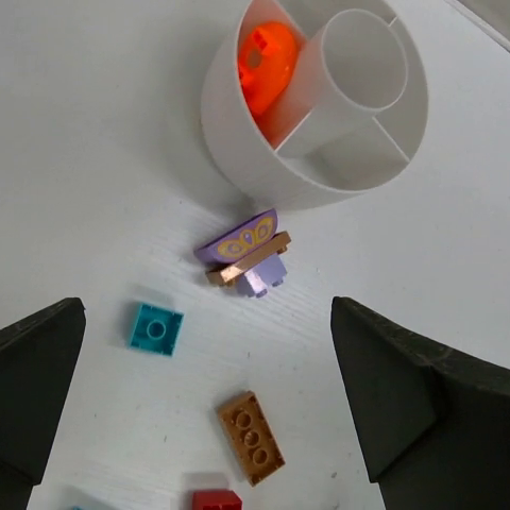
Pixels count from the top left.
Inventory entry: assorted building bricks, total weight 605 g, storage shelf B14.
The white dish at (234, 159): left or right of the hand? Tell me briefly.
I'm going with right.
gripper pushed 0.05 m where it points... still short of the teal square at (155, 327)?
Yep.
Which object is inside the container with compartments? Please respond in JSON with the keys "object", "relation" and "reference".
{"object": "orange plastic piece", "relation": "in", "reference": "white divided container"}
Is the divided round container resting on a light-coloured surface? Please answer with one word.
Yes
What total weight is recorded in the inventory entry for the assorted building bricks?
The recorded total weight is 605 g.
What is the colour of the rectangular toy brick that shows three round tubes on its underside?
Brown
